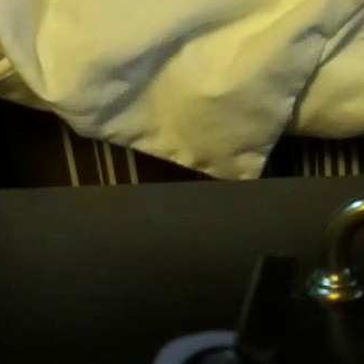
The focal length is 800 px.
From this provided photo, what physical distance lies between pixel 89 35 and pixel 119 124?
48mm

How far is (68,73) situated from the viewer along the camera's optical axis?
1.402 ft

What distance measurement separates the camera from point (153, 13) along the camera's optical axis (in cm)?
42.5

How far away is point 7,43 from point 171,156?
0.333ft

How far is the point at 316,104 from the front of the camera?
1.447 ft

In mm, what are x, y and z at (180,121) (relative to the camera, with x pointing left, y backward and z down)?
(0, -446, -33)

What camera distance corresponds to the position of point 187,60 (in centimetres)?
43.4

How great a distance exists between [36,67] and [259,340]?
325mm

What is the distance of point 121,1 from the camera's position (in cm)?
42.6

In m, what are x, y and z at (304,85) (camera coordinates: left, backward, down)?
(-0.066, -0.435, -0.052)

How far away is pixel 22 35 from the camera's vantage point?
1.414 feet

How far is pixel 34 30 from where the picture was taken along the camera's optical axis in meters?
0.43

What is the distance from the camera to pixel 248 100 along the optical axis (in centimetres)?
43.3

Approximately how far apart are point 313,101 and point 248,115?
0.04m

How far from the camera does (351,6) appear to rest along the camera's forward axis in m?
0.41

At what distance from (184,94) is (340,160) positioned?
5.40 inches

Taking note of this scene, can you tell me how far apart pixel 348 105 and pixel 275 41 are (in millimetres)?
55

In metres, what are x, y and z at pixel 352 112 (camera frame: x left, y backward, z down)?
(-0.093, -0.439, -0.039)
